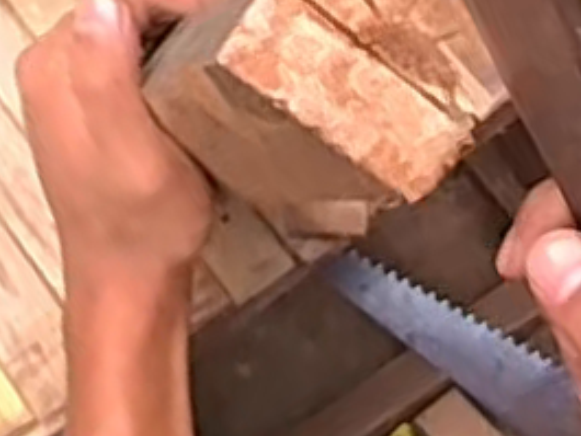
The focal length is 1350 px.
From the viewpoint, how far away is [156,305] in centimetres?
47.4

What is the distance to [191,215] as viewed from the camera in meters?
0.46

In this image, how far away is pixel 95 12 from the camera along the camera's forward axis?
1.404 feet

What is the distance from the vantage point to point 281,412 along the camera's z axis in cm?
101.1

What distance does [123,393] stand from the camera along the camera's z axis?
45.9cm

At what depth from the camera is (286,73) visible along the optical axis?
0.993 feet

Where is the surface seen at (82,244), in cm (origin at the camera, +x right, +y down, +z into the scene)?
(-6.9, 0.9, 47.1)

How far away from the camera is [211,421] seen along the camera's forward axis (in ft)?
3.34

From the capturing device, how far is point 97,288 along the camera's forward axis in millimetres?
471

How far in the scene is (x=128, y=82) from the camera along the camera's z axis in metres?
0.43

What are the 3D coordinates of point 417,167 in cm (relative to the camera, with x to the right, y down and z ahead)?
(2.9, -1.2, 30.9)
